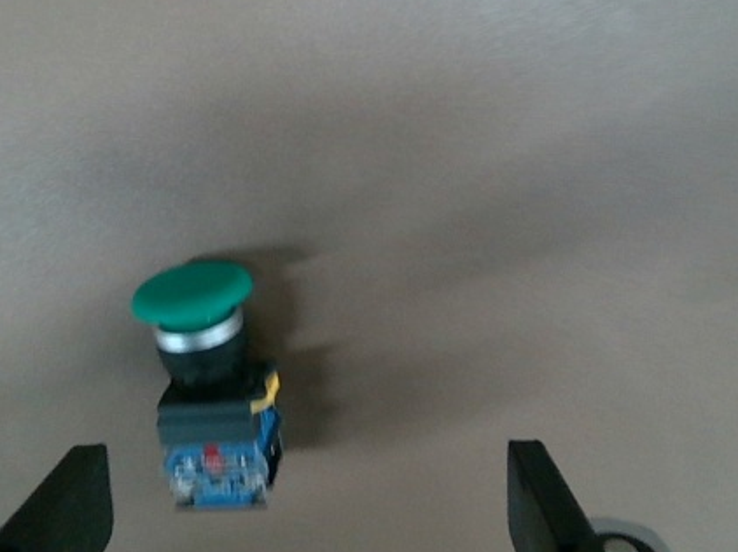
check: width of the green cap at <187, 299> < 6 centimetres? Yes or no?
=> Yes.
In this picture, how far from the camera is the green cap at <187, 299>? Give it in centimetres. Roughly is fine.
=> 22
